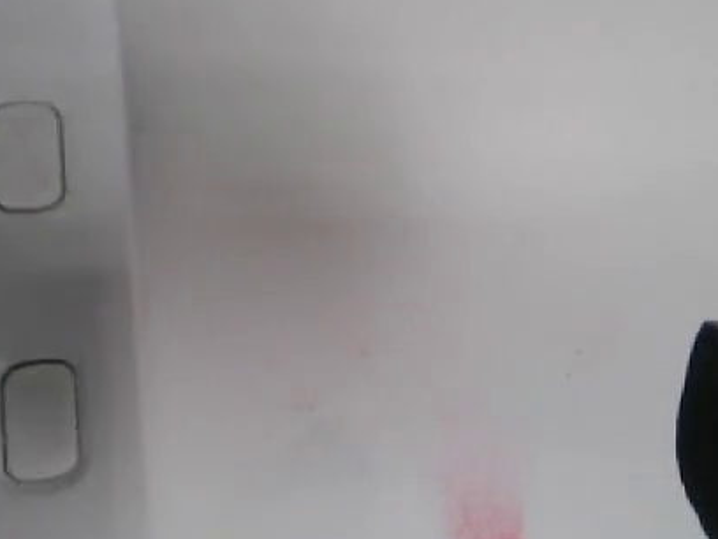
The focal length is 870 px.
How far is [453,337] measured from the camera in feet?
0.63

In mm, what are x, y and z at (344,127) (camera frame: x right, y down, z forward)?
(-3, -31, 186)

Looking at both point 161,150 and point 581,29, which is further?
point 581,29

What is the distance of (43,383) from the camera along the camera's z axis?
14.1 centimetres

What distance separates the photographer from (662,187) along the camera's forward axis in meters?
0.20

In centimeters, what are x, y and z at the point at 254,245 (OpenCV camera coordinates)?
(-2.2, -0.5, 18.0)

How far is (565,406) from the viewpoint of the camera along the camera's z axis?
0.645 ft

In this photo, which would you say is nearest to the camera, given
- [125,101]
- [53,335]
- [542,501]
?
[53,335]

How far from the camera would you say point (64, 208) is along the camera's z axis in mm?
143

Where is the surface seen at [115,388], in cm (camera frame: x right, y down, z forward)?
(-4.0, 2.0, 14.5)

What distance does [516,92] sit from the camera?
19.7 centimetres

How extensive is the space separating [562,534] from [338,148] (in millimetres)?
95

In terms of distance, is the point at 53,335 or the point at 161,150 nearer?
the point at 53,335

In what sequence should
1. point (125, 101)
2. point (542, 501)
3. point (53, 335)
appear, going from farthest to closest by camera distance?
point (542, 501), point (125, 101), point (53, 335)

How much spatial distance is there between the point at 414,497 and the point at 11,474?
0.272ft

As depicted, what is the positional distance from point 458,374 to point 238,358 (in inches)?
1.87

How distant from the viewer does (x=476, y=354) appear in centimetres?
19.2

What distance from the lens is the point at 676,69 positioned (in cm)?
20.7

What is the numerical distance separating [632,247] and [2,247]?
136 millimetres

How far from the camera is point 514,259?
0.20 m

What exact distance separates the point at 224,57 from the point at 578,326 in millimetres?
98

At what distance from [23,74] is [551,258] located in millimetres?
118
